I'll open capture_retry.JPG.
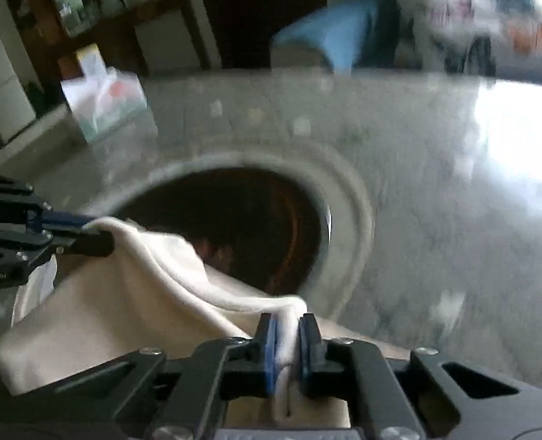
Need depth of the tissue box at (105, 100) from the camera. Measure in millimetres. 545mm
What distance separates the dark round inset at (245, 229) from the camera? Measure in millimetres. 305mm
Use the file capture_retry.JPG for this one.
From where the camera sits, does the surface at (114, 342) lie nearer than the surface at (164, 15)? Yes
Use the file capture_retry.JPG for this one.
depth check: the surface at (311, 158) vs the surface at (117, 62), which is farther The surface at (117, 62)
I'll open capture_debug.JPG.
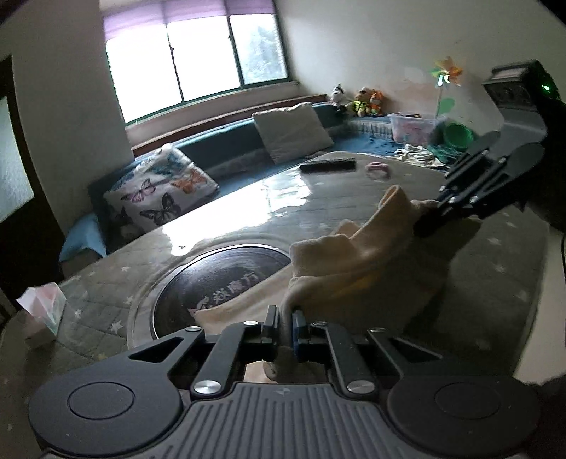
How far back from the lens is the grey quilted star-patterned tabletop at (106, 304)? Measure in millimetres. 382mm
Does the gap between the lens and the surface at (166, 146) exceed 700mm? Yes
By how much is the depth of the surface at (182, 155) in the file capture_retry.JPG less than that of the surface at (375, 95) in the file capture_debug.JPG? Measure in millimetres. 1571mm
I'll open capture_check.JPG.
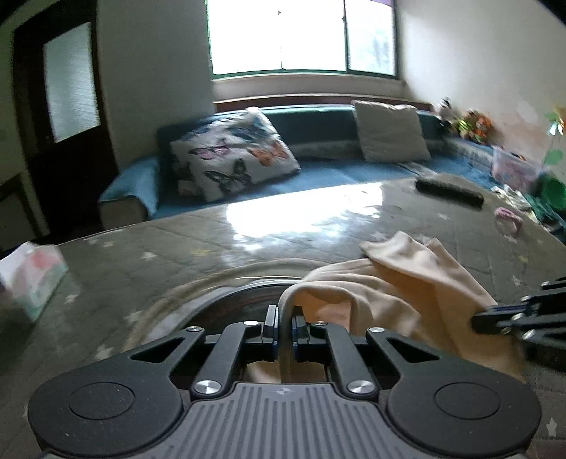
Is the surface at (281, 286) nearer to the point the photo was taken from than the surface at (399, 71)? Yes
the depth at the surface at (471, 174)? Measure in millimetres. 1482mm
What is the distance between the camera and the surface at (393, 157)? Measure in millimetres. 1725mm
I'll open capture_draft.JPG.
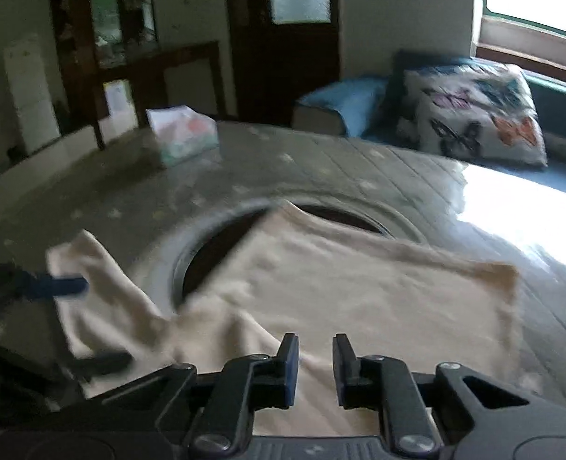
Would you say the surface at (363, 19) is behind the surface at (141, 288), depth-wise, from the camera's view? Yes
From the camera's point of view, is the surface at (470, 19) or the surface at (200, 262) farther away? The surface at (470, 19)
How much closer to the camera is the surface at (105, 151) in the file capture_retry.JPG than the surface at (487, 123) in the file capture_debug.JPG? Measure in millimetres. 826mm
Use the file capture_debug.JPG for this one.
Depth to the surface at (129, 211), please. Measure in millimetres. 1338mm
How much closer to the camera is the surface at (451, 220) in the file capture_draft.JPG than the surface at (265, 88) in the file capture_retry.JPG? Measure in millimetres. 160mm
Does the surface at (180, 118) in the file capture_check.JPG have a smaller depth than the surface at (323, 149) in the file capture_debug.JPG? Yes
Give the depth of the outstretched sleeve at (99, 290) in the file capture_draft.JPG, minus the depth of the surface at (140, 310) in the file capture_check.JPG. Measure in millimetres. 56mm
